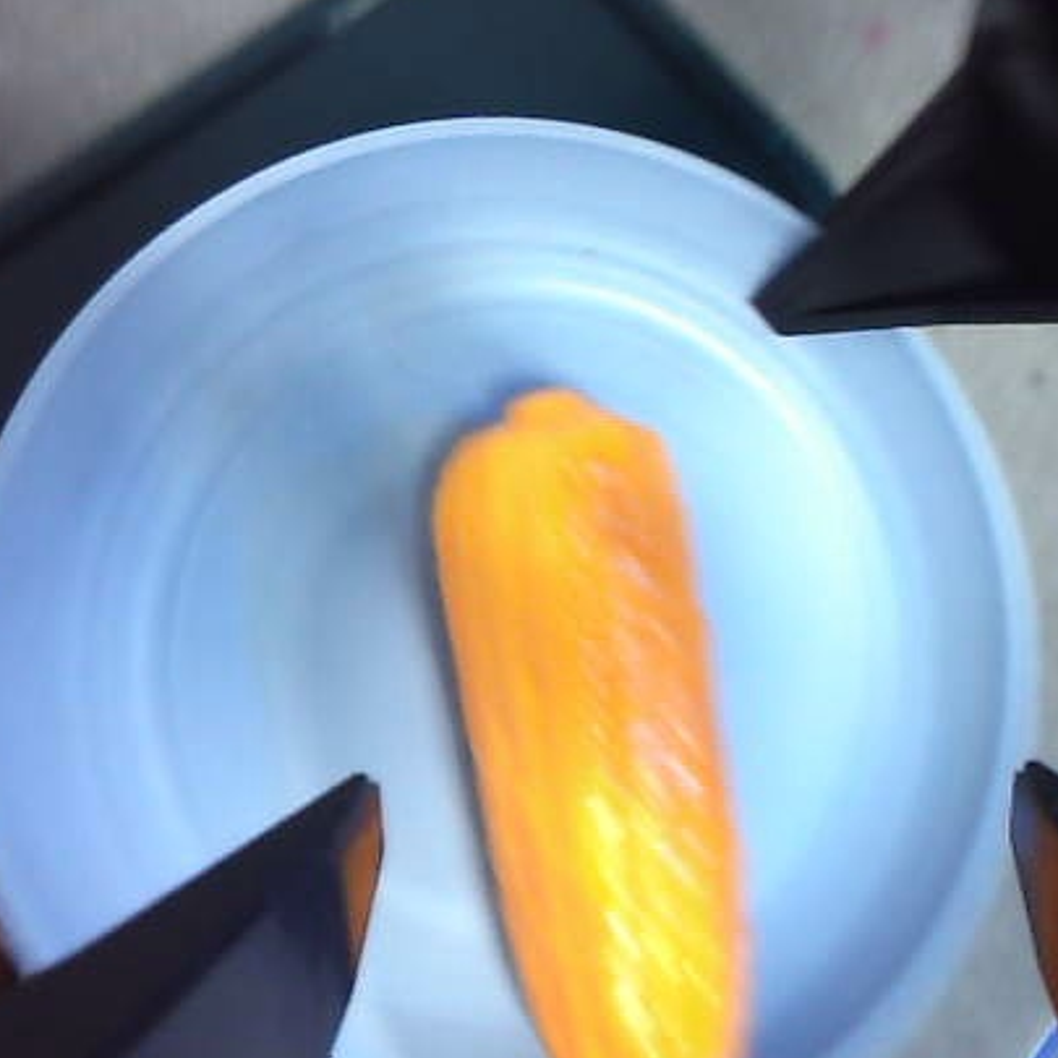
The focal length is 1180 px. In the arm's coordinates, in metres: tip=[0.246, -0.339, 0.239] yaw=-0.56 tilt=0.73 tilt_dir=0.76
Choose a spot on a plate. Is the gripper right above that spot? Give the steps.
Plate: pixel (184, 568)
Where the gripper would land: (589, 861)
Gap right in the image ≈ -0.082 m
Gap up in the image ≈ 0.059 m
Image right, in the arm's axes = (cos(yaw), sin(yaw)) = (cos(-0.56), sin(-0.56)) = (0.847, -0.531)
Image up, in the arm's axes = (-sin(yaw), cos(yaw)) = (0.531, 0.847)
Move = gap right * image right + gap up * image up = -0.082 * (0.847, -0.531) + 0.059 * (0.531, 0.847) = (-0.038, 0.094) m
New position = tip + move = (0.246, -0.339) + (-0.038, 0.094) = (0.208, -0.245) m
Length of the move = sqrt((-0.038)^2 + 0.094^2) = 0.101 m
Lined up (within 0.02 m)? 0.101 >= 0.02, so no
